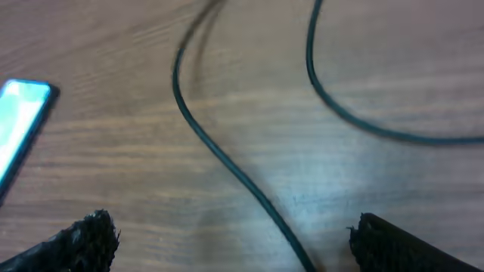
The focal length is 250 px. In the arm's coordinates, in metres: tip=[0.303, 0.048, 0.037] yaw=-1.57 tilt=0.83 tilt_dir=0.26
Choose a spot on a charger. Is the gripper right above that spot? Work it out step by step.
Charger: at (226, 164)
Spot straight below the gripper: (264, 226)
Error right in the picture ≈ -0.023 m
Error up in the picture ≈ 0.038 m
Picture right, in the arm's axes = (cos(yaw), sin(yaw)) = (cos(-1.57), sin(-1.57)) = (0.001, -1.000)
Picture up, in the arm's axes = (-sin(yaw), cos(yaw)) = (1.000, 0.001)
Move = error right * picture right + error up * picture up = -0.023 * (0.001, -1.000) + 0.038 * (1.000, 0.001) = (0.038, 0.023) m
New position = tip + move = (0.303, 0.048) + (0.038, 0.023) = (0.341, 0.071) m
Length of the move = sqrt(0.038^2 + 0.023^2) = 0.044 m
Lined up (within 0.02 m)? 0.044 >= 0.02, so no
